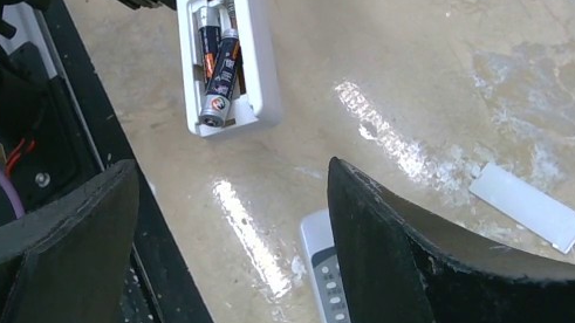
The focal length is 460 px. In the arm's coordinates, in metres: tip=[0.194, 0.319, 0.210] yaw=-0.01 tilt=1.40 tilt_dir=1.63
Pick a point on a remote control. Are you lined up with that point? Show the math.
Remote control: pixel (315, 226)
Where the gripper would land if lowered vertically: (347, 270)
Error right in the picture ≈ -0.015 m
Error up in the picture ≈ 0.028 m
Picture right, in the arm's axes = (cos(yaw), sin(yaw)) = (cos(-0.01), sin(-0.01)) = (1.000, -0.010)
Picture up, in the arm's axes = (-sin(yaw), cos(yaw)) = (0.010, 1.000)
Move = error right * picture right + error up * picture up = -0.015 * (1.000, -0.010) + 0.028 * (0.010, 1.000) = (-0.015, 0.028) m
Goal = tip + move = (0.194, 0.319) + (-0.015, 0.028) = (0.179, 0.347) m
Distance to move = sqrt((-0.015)^2 + 0.028^2) = 0.032 m
Lined up (within 0.02 m)? 0.032 >= 0.02, so no
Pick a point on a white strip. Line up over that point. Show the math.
White strip: pixel (560, 224)
Where the gripper would land if lowered vertically: (347, 270)
Error right in the picture ≈ 0.128 m
Error up in the picture ≈ 0.017 m
Picture right, in the arm's axes = (cos(yaw), sin(yaw)) = (cos(-0.01), sin(-0.01)) = (1.000, -0.010)
Picture up, in the arm's axes = (-sin(yaw), cos(yaw)) = (0.010, 1.000)
Move = error right * picture right + error up * picture up = 0.128 * (1.000, -0.010) + 0.017 * (0.010, 1.000) = (0.128, 0.016) m
Goal = tip + move = (0.194, 0.319) + (0.128, 0.016) = (0.322, 0.335) m
Distance to move = sqrt(0.128^2 + 0.016^2) = 0.129 m
Lined up to begin with (within 0.02 m)? 0.129 >= 0.02, so no
